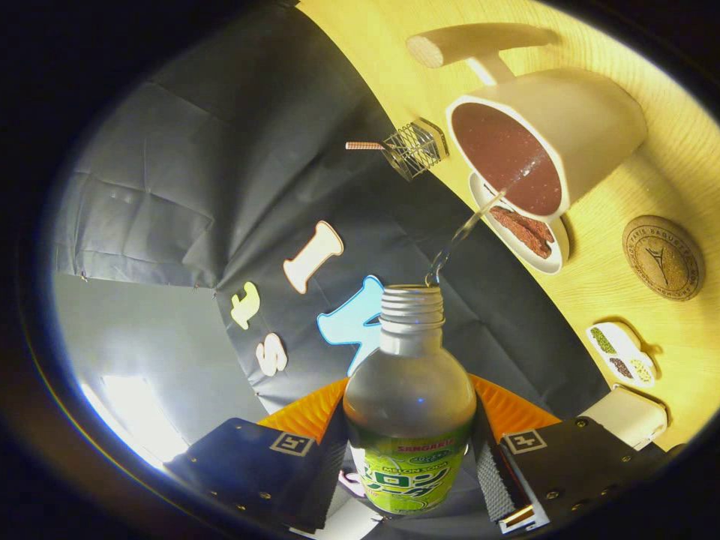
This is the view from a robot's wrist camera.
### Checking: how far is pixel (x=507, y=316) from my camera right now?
around 501 mm

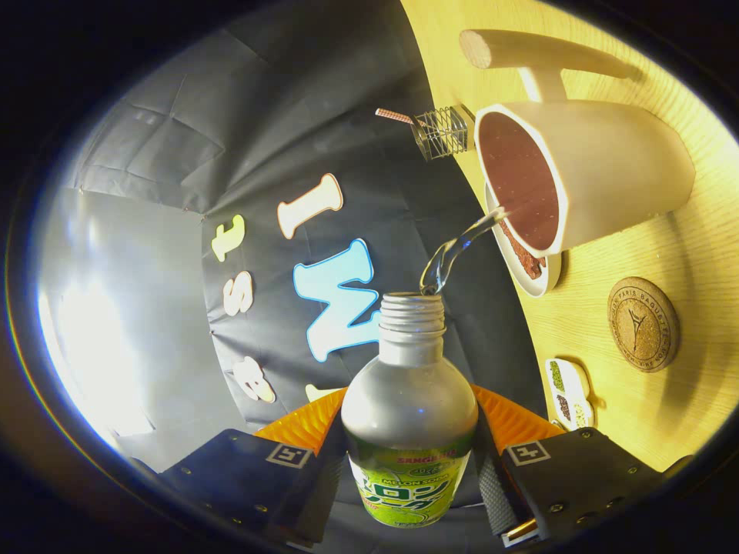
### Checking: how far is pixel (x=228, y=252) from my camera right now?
around 1038 mm

